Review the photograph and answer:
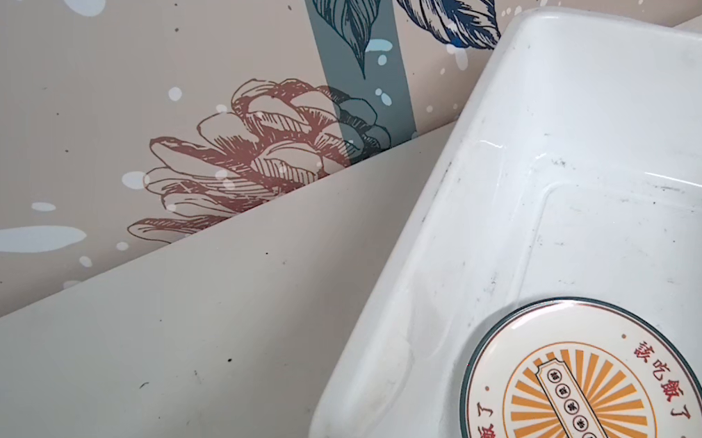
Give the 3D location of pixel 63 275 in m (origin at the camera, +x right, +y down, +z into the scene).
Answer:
(-0.251, 0.052, 0.509)

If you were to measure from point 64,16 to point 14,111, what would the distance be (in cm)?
7.8

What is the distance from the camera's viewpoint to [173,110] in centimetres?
46.4

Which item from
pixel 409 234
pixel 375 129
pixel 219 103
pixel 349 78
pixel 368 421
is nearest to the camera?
pixel 368 421

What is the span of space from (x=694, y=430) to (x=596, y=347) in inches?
3.46

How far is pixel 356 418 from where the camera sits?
0.700 feet

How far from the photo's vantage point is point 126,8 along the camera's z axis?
41.2 cm

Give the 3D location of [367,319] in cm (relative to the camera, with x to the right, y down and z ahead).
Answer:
(1.0, 4.8, 23.9)

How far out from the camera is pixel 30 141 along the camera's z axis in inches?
17.34

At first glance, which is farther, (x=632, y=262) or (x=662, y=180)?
(x=662, y=180)

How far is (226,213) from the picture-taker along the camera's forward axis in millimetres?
536

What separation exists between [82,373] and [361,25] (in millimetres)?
371

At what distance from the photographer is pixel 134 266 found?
50.5cm

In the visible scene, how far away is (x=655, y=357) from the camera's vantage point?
0.32m

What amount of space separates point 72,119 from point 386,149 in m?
0.28

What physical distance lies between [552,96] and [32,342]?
1.662ft

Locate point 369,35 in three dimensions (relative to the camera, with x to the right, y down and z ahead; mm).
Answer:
(24, -169, 490)

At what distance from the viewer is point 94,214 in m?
0.49

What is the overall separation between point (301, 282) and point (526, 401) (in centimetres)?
22.5

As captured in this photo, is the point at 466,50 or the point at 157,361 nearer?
the point at 157,361

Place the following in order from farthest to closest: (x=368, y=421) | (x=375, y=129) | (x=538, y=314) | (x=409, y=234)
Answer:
(x=375, y=129)
(x=538, y=314)
(x=409, y=234)
(x=368, y=421)

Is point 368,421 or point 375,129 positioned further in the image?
point 375,129

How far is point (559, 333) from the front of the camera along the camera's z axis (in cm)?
35.2
